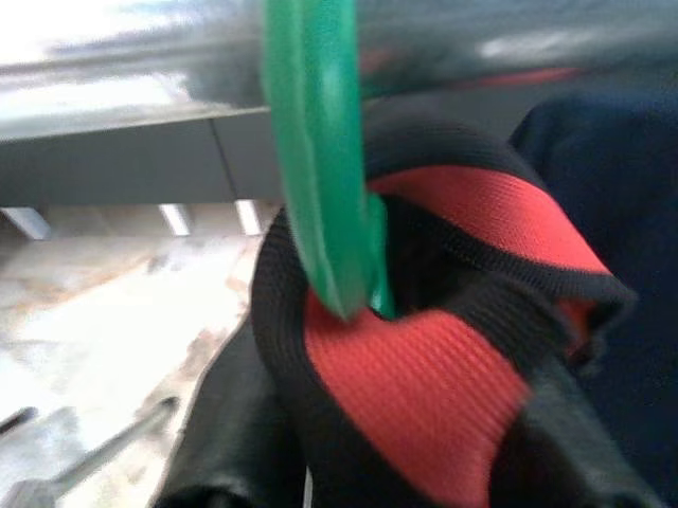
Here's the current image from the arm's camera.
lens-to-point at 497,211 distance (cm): 6
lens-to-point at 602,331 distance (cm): 7
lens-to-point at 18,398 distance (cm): 84
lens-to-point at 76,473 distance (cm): 55
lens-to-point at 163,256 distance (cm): 101
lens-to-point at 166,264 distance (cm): 100
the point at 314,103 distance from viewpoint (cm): 6
